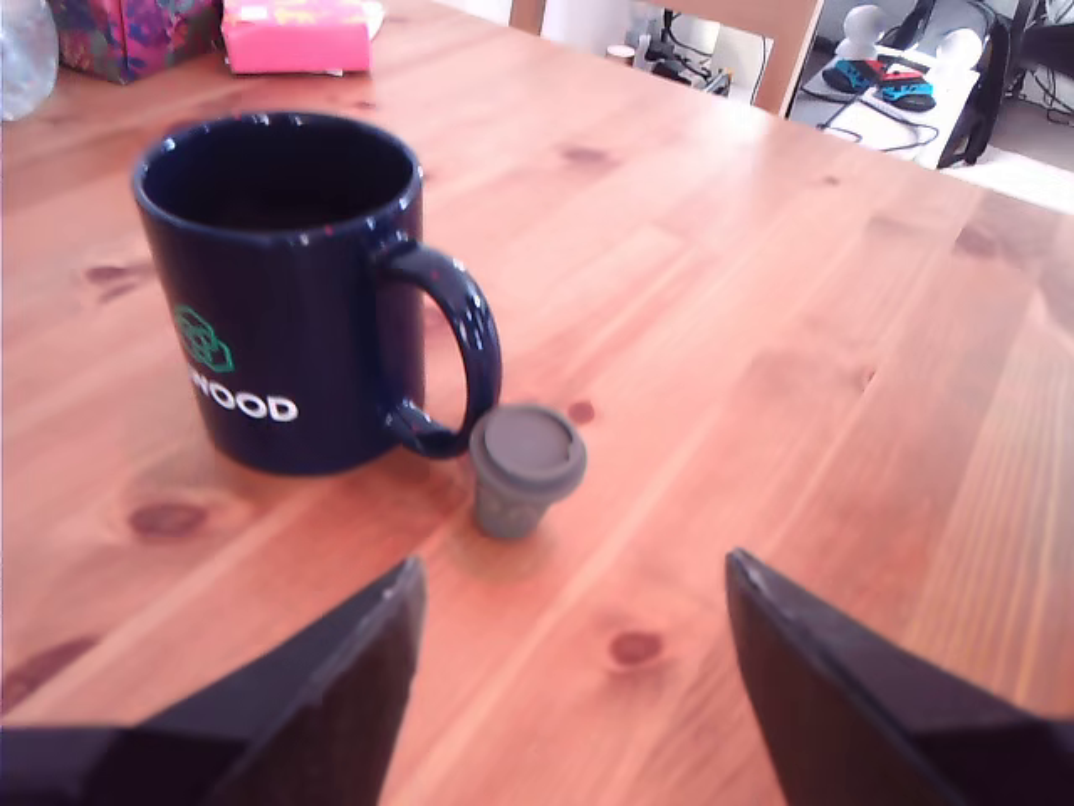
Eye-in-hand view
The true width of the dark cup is 8.7 centimetres.
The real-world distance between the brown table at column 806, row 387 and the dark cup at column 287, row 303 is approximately 21.6 centimetres.
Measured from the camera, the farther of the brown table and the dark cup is the brown table.
